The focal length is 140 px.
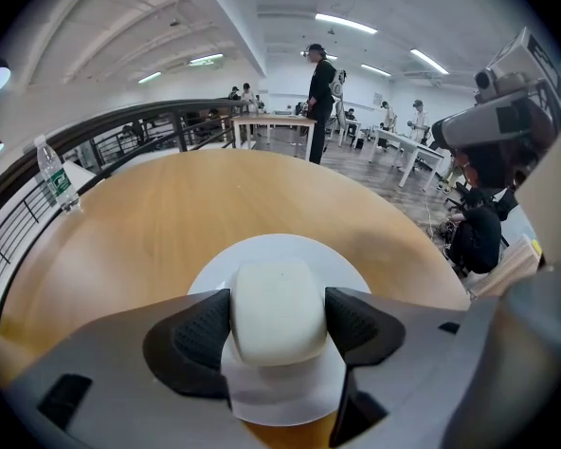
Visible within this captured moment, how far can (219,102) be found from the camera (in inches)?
49.06

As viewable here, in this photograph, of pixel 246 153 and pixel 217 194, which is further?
pixel 246 153

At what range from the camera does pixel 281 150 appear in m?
2.891

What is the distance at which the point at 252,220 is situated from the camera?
0.600ft

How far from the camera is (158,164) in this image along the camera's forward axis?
33.5cm

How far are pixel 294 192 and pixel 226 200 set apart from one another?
0.368 ft

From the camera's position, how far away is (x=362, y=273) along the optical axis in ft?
0.438

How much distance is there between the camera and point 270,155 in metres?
0.371

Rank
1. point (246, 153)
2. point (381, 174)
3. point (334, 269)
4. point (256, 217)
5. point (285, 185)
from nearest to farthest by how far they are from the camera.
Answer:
point (334, 269) < point (256, 217) < point (285, 185) < point (246, 153) < point (381, 174)

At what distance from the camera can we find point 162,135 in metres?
3.058

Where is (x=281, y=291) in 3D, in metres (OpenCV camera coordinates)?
(0.001, 0.040, 0.080)

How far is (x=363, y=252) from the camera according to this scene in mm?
152

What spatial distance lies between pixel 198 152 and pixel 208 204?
1.053 feet

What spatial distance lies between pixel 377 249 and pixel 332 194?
0.399 ft

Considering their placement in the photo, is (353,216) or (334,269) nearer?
(334,269)

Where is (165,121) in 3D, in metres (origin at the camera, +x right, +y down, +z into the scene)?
(-3.410, -3.035, 2.912)

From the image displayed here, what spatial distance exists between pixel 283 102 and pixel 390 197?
5.638 metres

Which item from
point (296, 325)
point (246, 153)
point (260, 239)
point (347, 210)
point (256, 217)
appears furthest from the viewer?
point (246, 153)

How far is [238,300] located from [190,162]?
401 millimetres

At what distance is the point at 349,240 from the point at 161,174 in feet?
1.405

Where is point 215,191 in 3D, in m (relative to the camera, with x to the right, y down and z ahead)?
(-0.113, -0.057, 0.230)

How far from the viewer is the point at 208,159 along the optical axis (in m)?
0.341

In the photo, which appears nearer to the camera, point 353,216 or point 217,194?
point 353,216
